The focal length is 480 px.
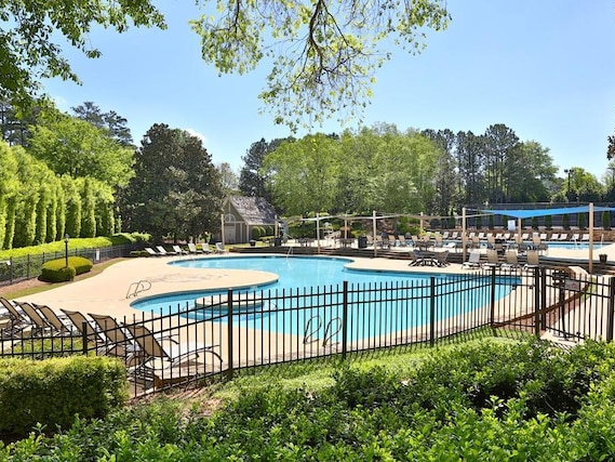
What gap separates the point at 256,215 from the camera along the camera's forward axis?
49.7 m

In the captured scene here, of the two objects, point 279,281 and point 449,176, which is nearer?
point 279,281

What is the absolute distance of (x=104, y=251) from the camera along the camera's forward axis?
29199 millimetres

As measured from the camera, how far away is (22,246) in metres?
25.5

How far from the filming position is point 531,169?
7026 centimetres

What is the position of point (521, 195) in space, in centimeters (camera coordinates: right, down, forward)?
(3104, -518, 6921)

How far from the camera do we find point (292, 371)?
751 cm

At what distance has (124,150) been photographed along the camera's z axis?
52.5m

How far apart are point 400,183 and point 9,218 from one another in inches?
1398

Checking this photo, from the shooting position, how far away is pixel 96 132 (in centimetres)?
4460

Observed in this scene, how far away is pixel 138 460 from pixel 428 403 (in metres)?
2.29

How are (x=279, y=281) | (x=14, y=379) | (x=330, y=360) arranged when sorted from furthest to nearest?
1. (x=279, y=281)
2. (x=330, y=360)
3. (x=14, y=379)

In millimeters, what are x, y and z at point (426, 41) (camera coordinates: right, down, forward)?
(2556, -4066, 10265)

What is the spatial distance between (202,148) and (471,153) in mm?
52095

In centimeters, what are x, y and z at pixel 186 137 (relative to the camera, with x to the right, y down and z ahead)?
(-1045, -802, 4129)

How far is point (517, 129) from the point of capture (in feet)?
239

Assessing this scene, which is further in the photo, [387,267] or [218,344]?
[387,267]

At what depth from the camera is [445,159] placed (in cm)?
6912

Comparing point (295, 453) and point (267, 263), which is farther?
point (267, 263)

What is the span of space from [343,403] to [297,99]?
8.95 metres

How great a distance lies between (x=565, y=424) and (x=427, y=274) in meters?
19.7

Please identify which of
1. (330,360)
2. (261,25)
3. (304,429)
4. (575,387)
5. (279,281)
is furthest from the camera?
(279,281)

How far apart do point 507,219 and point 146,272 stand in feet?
140
